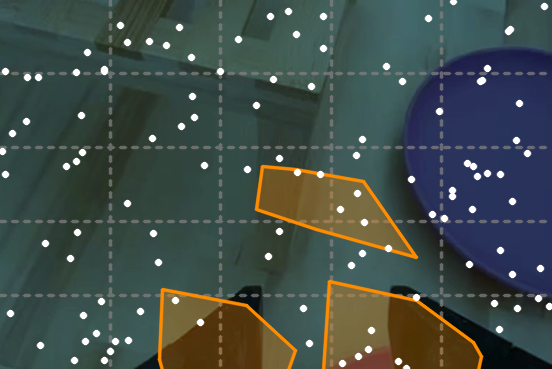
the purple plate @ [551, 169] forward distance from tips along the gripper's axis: 239mm
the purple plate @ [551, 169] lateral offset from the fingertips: 177mm to the right
